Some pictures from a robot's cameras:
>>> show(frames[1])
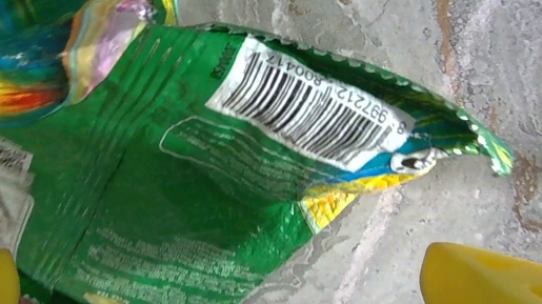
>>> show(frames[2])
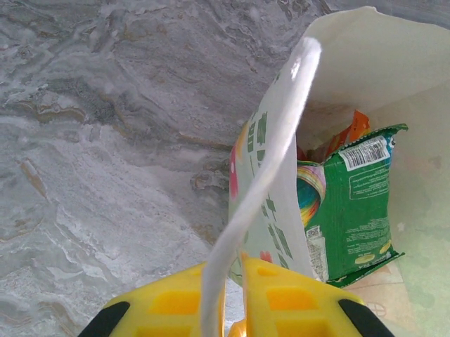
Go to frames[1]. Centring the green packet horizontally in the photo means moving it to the right.
